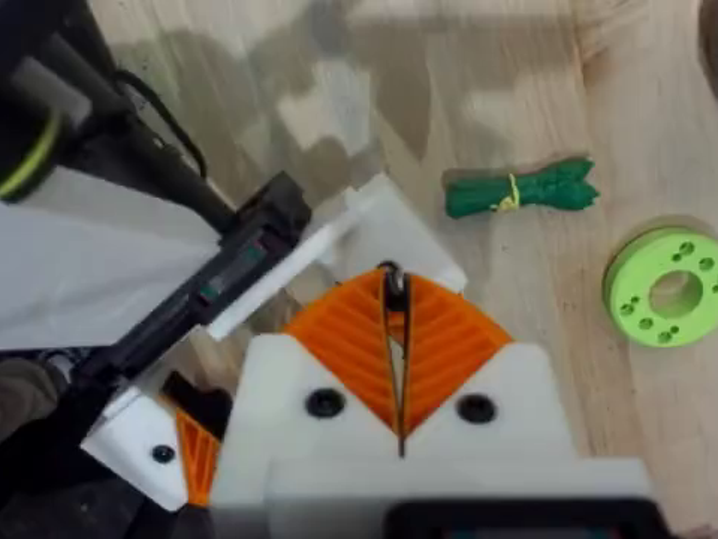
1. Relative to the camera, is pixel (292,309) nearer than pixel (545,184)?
No.
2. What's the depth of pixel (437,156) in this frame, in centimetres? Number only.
36.9
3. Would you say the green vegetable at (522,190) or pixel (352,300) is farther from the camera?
green vegetable at (522,190)
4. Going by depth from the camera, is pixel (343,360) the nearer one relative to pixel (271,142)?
Yes.
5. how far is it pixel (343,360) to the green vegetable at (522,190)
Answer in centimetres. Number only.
25.5
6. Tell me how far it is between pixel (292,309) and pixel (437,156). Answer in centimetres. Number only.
15.8
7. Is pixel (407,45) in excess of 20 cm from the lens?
Yes.
